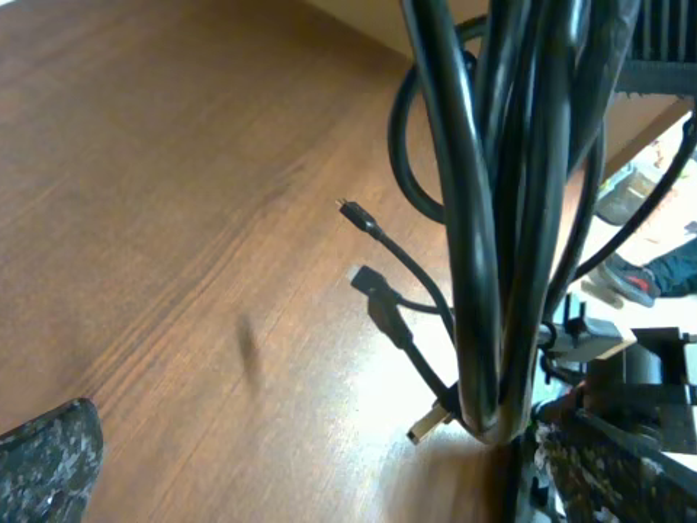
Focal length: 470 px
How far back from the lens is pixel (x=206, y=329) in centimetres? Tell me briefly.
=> About 41.4 cm from the camera.
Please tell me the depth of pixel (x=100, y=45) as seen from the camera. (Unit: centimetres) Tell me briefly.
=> Estimated at 57.8 cm.
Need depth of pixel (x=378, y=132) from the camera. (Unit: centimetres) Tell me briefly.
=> About 66.1 cm from the camera.
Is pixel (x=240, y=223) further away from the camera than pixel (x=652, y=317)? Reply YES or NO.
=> NO
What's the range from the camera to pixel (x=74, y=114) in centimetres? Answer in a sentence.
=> That's 50.3 cm.
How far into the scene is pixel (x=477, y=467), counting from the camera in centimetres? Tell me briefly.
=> Around 42.6 cm.
